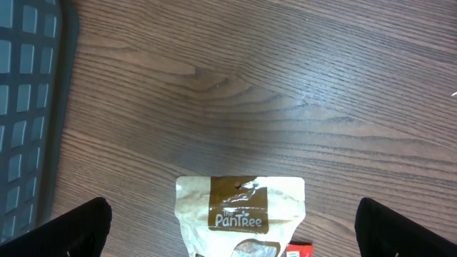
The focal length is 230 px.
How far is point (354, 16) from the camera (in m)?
0.24
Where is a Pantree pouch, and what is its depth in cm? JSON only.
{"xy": [240, 213], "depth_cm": 27.1}
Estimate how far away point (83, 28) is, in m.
0.27
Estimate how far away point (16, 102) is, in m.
0.21
